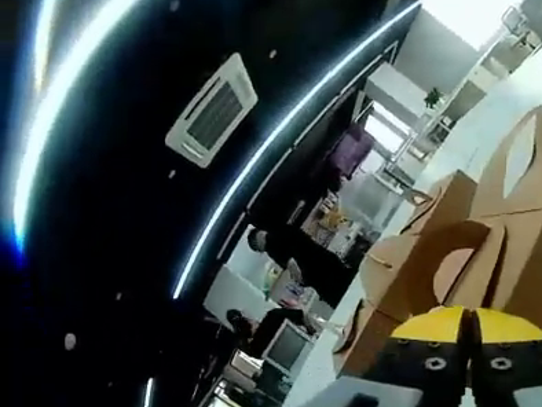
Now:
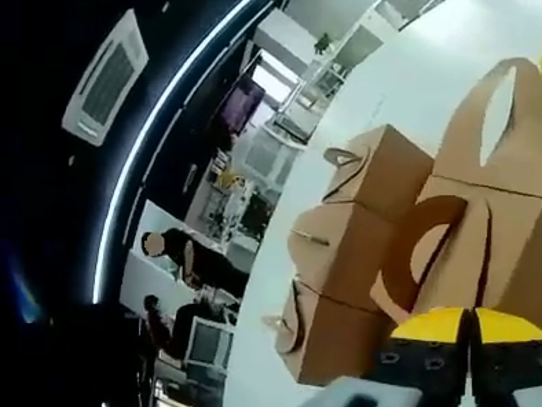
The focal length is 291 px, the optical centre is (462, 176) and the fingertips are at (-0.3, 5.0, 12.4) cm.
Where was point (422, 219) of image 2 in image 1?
[441, 239]
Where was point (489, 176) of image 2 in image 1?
[509, 206]
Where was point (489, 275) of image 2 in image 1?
[498, 288]
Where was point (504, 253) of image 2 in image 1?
[512, 267]
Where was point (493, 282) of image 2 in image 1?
[501, 293]
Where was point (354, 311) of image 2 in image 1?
[393, 323]
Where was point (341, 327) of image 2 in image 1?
[381, 336]
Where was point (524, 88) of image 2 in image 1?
out of view
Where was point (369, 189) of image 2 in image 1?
[433, 224]
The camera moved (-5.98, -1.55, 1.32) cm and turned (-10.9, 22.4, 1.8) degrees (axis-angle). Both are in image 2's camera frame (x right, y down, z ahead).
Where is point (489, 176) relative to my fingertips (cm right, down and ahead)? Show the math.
Match in image 1: (509, 206)
Lens distortion: small
With the camera's turn undone = (509, 206) rotated by (10.9, -22.4, -1.8) degrees = (393, 150)
Shift in x = 393 - 489 = -96 px
Pixels from centre = 393 - 462 = -69 px
Depth = (focal length × move right - pixels from centre × move ahead) / shift = (291 × (-5.98) - (-69) × 1.32) / (-96) = (-1740.18 - (-91.08)) / (-96) = -1649.1 / (-96) = 17.2 cm
Right of the camera = (x - centre x) × depth / focal length = (489 - 462) × 17.2 / 291 = 1.6 cm
Down from the camera = (y - centre y) × depth / focal length = (176 - 176) × 17.2 / 291 = 0.0 cm
From the fingertips = (right, down, depth) - fingertips = (1.6, 0.0, 17.2) - (-0.3, 5.0, 12.4) = (1.9, -5.0, 4.8) cm
Is that point where the fingertips would close? no
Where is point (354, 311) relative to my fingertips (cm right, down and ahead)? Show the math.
Match in image 1: (393, 323)
Lens distortion: too large to triangulate
Depth ≈ 24.8 cm
Right of the camera ≈ -10.5 cm
Down from the camera ≈ 13.2 cm
From the fingertips = (right, down, depth) - fingertips = (-10.5, 13.2, 24.8) - (-0.3, 5.0, 12.4) = (-10.2, 8.2, 12.4) cm
Is that point where the fingertips would close? no
